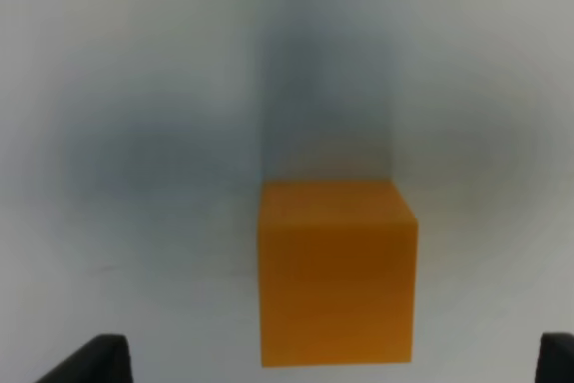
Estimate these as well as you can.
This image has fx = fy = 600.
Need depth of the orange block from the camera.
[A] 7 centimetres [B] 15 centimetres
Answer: B
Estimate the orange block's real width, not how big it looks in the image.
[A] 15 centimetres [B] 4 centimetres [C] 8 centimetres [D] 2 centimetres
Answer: B
